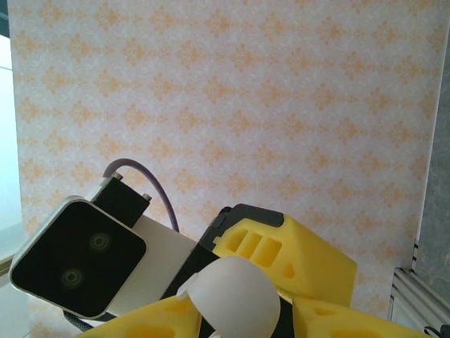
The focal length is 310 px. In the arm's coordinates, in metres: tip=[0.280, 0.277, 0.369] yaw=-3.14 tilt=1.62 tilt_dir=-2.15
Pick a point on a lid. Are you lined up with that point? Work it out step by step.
Lid: at (236, 306)
Spot straight below the gripper: right of the image
Offset right in the image ~ 0.005 m (as if seen from straight overhead; perspective puts the point's pixel left of the landing spot)
Offset up in the image ~ -0.026 m
Image right, in the arm's axes = (cos(yaw), sin(yaw)) = (cos(-3.14), sin(-3.14)) = (-1.000, -0.002)
Image up, in the arm's axes = (-sin(yaw), cos(yaw)) = (0.002, -1.000)
Move = offset right * image right + offset up * image up = 0.005 * (-1.000, -0.002) + (-0.026) * (0.002, -1.000) = (-0.005, 0.026) m
New position = tip + move = (0.280, 0.277) + (-0.005, 0.026) = (0.275, 0.303) m
Length of the move = sqrt((-0.005)**2 + 0.026**2) = 0.026 m
Lined up (within 0.02 m)? 0.026 >= 0.02, so no
